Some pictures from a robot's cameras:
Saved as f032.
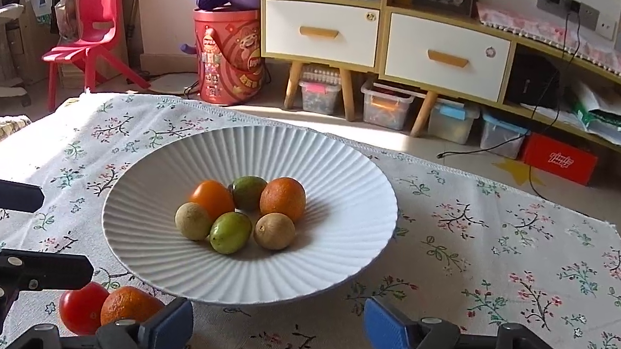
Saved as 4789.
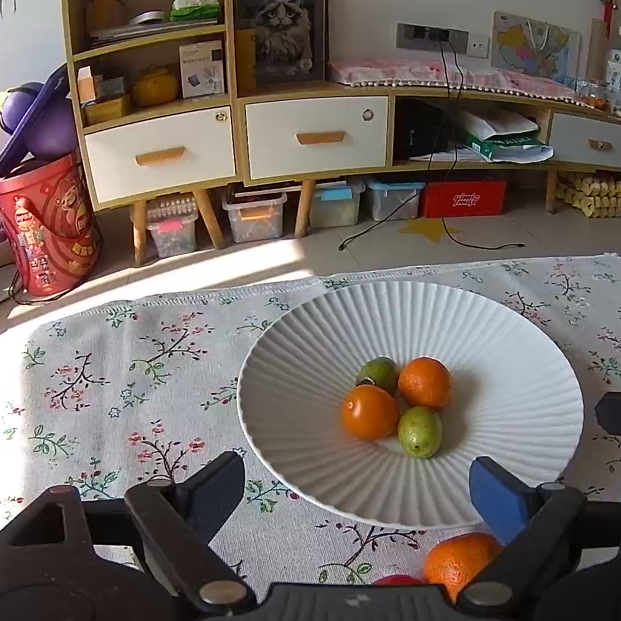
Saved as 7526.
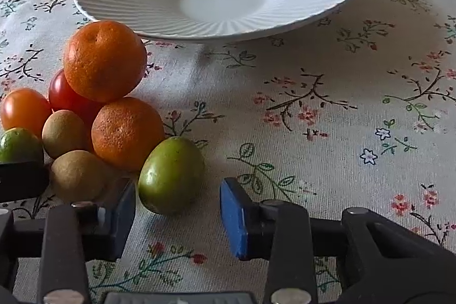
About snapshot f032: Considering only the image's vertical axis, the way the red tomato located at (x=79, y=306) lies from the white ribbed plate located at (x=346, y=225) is down.
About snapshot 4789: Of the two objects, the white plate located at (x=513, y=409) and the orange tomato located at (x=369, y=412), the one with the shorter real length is the orange tomato.
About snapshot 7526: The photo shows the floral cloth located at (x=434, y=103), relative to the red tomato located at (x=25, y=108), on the right.
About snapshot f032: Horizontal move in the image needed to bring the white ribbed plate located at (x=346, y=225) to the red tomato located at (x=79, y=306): left.
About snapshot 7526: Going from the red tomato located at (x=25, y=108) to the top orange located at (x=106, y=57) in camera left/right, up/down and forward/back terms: 5.1 centimetres to the right, 2.5 centimetres up and 2.7 centimetres back.
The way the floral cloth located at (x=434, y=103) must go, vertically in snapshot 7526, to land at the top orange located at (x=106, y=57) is up.
